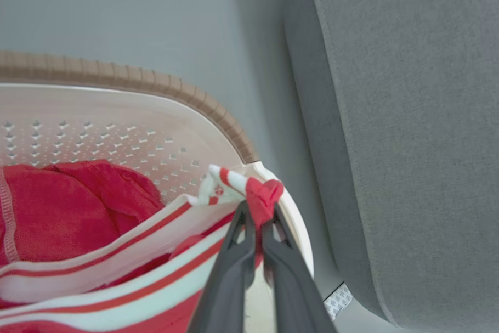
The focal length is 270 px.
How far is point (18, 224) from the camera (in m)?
0.183
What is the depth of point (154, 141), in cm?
18.5
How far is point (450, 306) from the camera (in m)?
0.298
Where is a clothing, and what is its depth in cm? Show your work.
Position in the image: (65, 214)
Endpoints: (22, 165), (35, 261)
Size in the image = √((35 − 22)² + (261 − 165)²) = 97 px
Physical size ≈ 6.9 cm
Distance from the camera = focal length × physical size / size in the image = 270 × 6.9 / 97 = 19.2 cm
